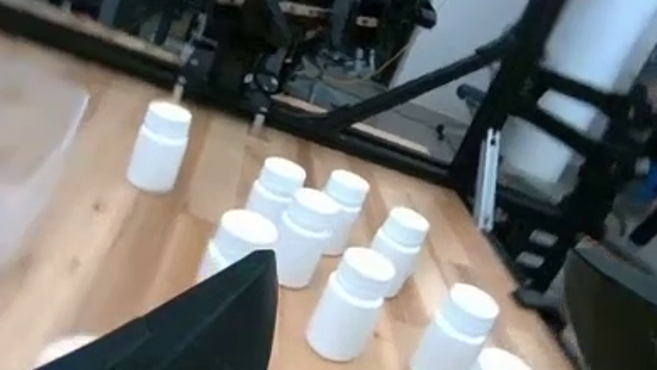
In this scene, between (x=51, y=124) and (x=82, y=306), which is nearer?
(x=82, y=306)

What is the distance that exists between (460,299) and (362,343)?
73mm

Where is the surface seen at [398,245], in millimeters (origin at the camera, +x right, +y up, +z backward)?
(58, -50, -451)

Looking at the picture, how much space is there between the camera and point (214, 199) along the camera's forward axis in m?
0.51

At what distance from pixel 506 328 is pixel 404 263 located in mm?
132

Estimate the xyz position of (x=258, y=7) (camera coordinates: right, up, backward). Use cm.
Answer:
(-7.0, 18.1, -56.6)

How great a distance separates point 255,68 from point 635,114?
1.934 ft

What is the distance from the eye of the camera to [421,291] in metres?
0.51

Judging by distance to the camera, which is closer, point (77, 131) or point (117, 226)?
point (117, 226)

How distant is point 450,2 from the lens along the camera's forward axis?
3797 mm

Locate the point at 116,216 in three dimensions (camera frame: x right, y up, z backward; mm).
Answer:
(-158, -24, -429)

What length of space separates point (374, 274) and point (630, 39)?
3818 mm

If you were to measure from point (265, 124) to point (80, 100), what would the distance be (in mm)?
236

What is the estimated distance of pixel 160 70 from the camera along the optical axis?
2.405 feet

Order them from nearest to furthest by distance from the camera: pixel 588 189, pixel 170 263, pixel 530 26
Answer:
pixel 170 263
pixel 530 26
pixel 588 189

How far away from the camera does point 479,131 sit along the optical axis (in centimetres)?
79.8

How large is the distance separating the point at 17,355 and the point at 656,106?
86.7 cm

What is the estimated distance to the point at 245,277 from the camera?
0.301 ft

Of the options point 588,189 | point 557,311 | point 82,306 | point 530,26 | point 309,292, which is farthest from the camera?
point 588,189

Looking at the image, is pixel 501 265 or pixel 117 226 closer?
pixel 117 226

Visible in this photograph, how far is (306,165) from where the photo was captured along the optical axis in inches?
26.75

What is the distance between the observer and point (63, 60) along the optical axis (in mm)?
675

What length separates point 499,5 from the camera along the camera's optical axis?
12.390ft
